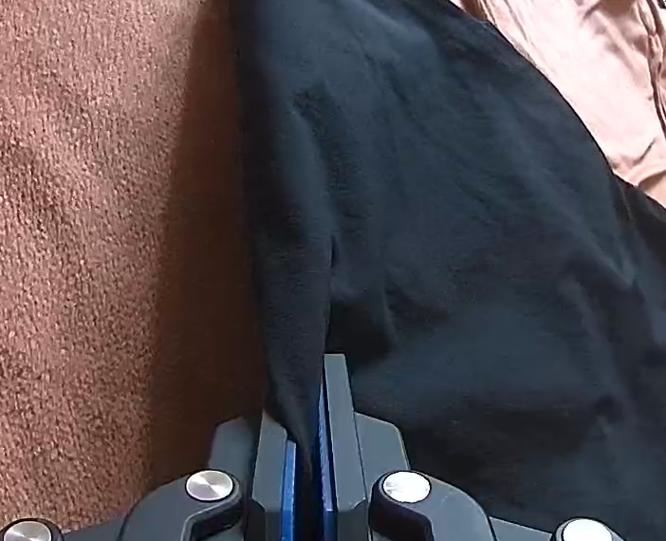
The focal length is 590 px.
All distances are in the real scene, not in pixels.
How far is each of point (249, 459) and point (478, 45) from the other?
0.18 metres

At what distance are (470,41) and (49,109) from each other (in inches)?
6.17

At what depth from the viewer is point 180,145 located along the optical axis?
155mm

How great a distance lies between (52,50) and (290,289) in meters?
0.09

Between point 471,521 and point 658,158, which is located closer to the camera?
point 471,521

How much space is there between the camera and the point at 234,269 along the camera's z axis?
0.517 ft

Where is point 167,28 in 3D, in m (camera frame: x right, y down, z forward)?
(-0.050, -0.073, 0.161)

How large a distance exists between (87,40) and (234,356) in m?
0.10

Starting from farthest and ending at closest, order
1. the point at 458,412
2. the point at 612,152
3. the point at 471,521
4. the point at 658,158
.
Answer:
1. the point at 658,158
2. the point at 612,152
3. the point at 458,412
4. the point at 471,521

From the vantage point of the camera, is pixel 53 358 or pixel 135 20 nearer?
pixel 53 358

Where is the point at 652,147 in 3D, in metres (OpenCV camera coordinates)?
(0.297, -0.107, 0.475)

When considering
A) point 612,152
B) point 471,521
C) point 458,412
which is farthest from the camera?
point 612,152

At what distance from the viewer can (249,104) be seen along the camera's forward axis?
0.13m

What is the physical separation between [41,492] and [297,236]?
7.7 cm

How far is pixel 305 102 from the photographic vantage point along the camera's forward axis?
135mm

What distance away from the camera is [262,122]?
0.414ft

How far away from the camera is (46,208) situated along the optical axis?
0.409 feet

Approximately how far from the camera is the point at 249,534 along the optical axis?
0.08 m

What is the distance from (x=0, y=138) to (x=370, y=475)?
0.11m

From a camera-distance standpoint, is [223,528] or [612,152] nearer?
[223,528]

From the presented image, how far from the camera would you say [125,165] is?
14.2cm

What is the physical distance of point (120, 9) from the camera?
0.497 feet

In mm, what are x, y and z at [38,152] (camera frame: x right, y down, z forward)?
(-71, -28, 126)
